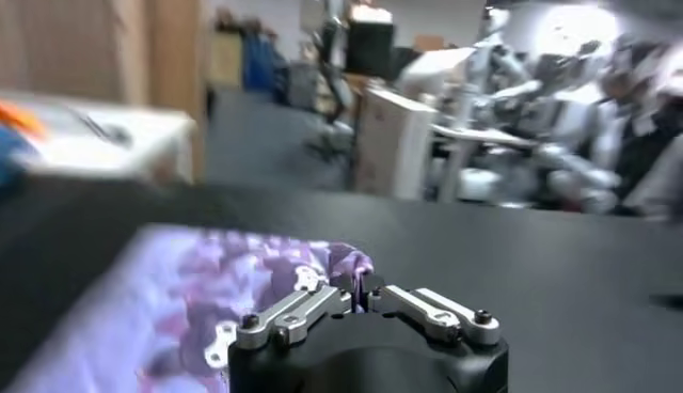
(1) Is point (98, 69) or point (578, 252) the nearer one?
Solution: It looks like point (578, 252) is nearer.
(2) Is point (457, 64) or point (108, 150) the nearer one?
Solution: It looks like point (108, 150) is nearer.
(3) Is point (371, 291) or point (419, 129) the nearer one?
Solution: It looks like point (371, 291) is nearer.
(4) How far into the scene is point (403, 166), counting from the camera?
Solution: Depth: 4.6 feet.
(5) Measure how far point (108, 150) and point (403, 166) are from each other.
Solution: Looks like 3.3 feet.
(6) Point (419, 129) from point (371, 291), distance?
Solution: About 4.0 feet apart.
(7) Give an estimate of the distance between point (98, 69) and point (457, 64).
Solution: It comes to 6.7 feet.
